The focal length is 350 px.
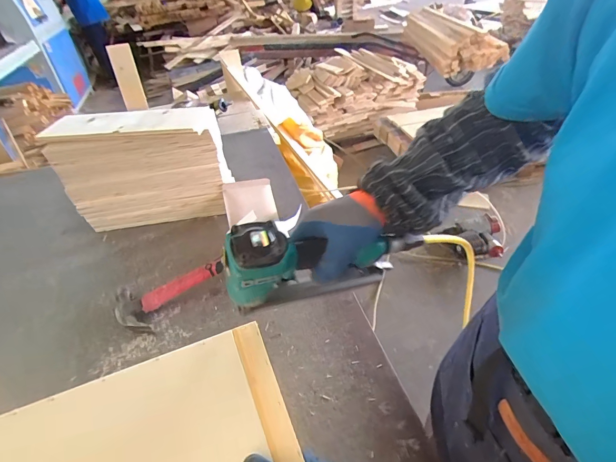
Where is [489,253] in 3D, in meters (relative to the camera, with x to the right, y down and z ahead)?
(0.891, 0.110, 1.692)

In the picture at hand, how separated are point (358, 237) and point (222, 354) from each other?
238mm

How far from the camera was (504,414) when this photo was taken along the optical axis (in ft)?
1.131

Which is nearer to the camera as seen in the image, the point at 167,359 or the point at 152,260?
the point at 167,359

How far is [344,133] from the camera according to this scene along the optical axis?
255.7 cm

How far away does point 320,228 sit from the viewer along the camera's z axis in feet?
1.303

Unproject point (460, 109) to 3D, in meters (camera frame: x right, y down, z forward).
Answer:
(0.182, -0.146, 0.413)

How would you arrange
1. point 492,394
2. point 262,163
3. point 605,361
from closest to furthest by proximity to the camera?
point 605,361 < point 492,394 < point 262,163

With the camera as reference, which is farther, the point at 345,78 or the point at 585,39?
the point at 345,78

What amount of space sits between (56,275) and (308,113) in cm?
206.4

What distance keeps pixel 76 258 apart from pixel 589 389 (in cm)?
92.5

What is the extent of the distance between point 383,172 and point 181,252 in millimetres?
545

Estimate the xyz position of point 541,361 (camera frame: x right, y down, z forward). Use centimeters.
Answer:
(17.9, 10.0, 26.5)

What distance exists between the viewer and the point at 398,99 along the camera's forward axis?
266.6cm

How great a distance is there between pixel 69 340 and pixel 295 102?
1.916 metres

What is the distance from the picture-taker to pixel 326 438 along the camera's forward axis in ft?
1.549

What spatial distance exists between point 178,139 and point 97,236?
0.342 meters

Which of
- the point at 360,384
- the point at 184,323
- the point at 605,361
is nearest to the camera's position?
the point at 605,361

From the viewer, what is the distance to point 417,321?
1586mm

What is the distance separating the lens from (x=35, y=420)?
0.403 meters

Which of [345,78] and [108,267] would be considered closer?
[108,267]

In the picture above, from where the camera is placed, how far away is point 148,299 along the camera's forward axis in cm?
64.3

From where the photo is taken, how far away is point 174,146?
0.759 m
